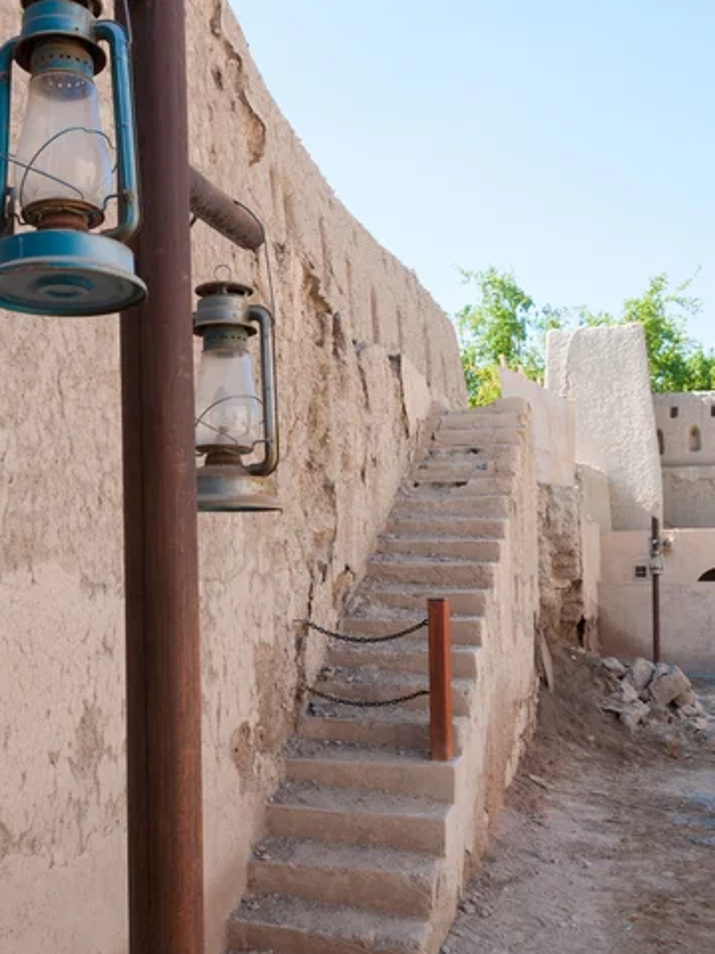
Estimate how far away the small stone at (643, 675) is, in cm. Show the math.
Endpoints: (651, 661), (634, 688)
True span ~ 31.9 cm
Span in the image = sqrt((651 - 634)**2 + (688 - 661)**2) = 32 px
Focal length ~ 1080 px
Depth = focal length * true span / span in the image = 1080 * 31.9 / 32 = 1076.6 cm
